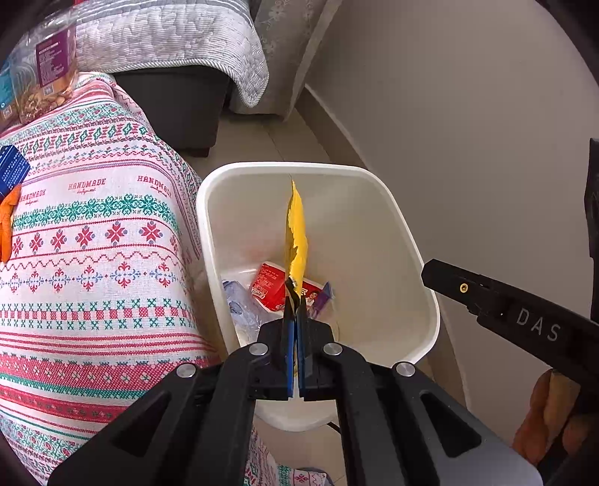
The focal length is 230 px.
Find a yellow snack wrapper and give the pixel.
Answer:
(296, 228)

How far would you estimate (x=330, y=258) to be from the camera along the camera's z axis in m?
0.36

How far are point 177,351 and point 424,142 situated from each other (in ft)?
1.81

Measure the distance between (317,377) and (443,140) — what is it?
51.0cm

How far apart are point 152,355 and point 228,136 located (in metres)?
0.57

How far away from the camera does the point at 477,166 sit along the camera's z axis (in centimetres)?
32.7

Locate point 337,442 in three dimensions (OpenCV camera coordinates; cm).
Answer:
(8.8, 40.8, 34.7)

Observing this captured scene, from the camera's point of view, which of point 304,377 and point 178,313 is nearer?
point 304,377

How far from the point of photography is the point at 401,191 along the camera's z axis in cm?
50.9

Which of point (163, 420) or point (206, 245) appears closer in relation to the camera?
point (163, 420)

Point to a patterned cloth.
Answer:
(94, 243)

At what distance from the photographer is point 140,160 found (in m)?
0.15

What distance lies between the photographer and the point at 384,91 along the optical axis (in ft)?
1.46

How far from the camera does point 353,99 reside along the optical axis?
0.53 meters

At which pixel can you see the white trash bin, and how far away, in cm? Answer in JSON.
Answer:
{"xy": [397, 221], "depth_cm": 25.4}

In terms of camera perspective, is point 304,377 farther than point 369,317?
No

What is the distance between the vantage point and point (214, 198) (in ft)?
0.62

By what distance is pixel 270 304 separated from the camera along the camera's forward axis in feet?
1.21

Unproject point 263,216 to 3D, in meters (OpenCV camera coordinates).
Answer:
(-0.037, -0.037, 0.272)

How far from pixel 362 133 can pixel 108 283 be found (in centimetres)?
62.9
